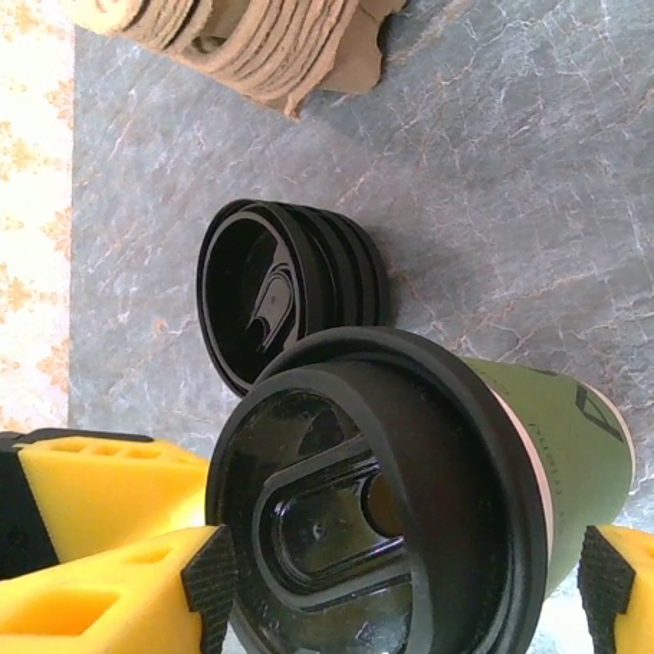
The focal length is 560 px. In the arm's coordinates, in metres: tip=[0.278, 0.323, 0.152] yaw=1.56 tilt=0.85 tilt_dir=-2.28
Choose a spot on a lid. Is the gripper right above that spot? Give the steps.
Lid: pixel (355, 489)
Spot straight below the gripper: (439, 539)
Error right in the picture ≈ -0.031 m
Error up in the picture ≈ 0.004 m
Picture right, in the arm's axes = (cos(yaw), sin(yaw)) = (cos(1.56), sin(1.56)) = (0.011, 1.000)
Picture up, in the arm's axes = (-sin(yaw), cos(yaw)) = (-1.000, 0.011)
Move = error right × picture right + error up × picture up = -0.031 × (0.011, 1.000) + 0.004 × (-1.000, 0.011) = (-0.004, -0.031) m
Target = tip + move = (0.278, 0.323) + (-0.004, -0.031) = (0.274, 0.292) m
Distance to move = √((-0.004)² + (-0.031)²) = 0.031 m
Lined up (within 0.02 m)? 0.031 ≥ 0.02, so no
